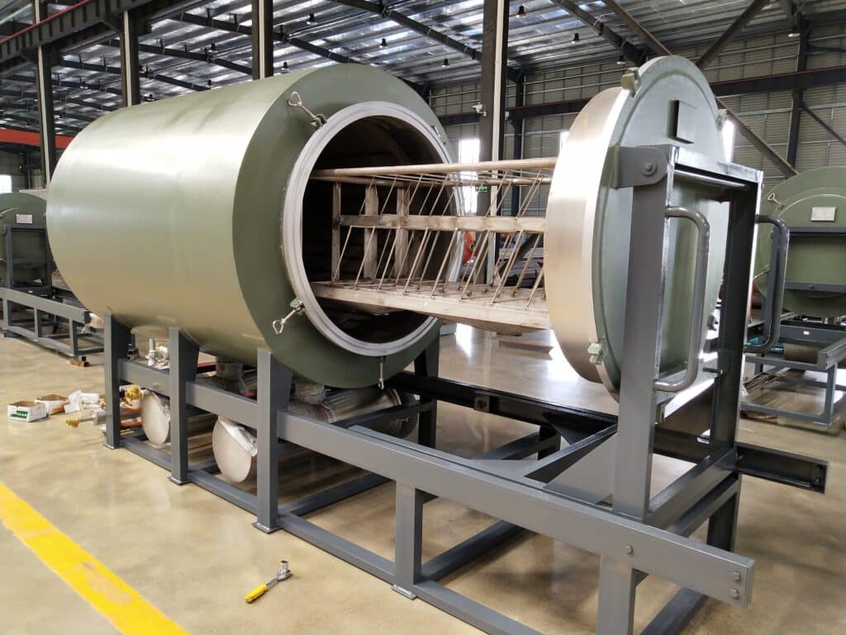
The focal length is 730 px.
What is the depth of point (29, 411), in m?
5.13
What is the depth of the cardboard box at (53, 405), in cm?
536.0
